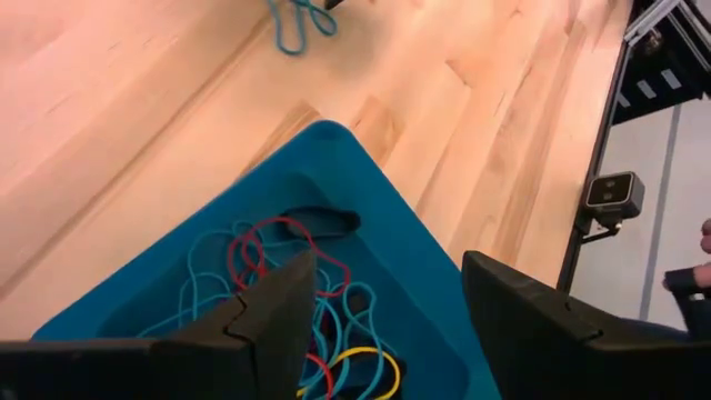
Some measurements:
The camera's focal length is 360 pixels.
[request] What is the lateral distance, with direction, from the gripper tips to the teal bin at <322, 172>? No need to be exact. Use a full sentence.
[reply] The side-to-side move that centers the gripper on the teal bin at <322, 172> is 4 cm to the left.
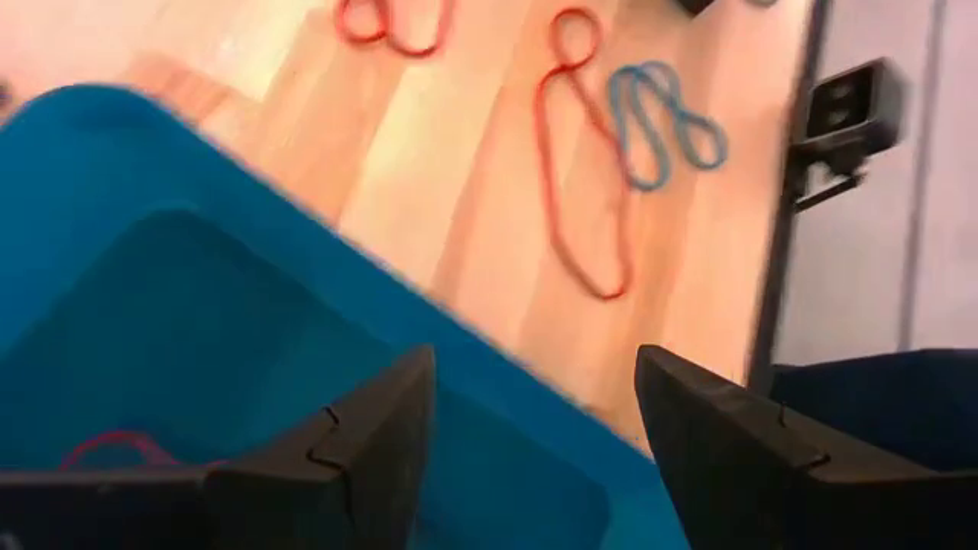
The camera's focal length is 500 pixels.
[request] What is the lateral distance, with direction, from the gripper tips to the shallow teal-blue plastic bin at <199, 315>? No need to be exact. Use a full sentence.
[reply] The side-to-side move that centers the gripper on the shallow teal-blue plastic bin at <199, 315> is 11 cm to the left.
